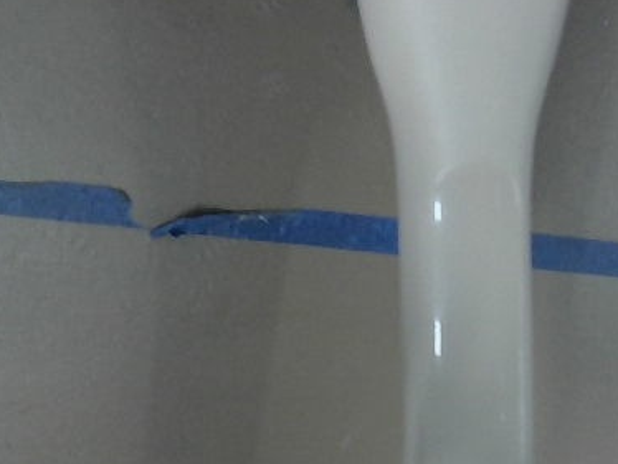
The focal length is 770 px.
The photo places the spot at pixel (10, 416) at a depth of 211mm.
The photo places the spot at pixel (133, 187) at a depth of 188mm.
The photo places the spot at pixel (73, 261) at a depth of 195mm.
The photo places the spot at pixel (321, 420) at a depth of 213mm.
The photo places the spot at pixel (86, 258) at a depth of 194mm.
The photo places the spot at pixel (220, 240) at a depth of 193mm.
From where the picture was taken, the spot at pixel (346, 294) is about 199mm away.
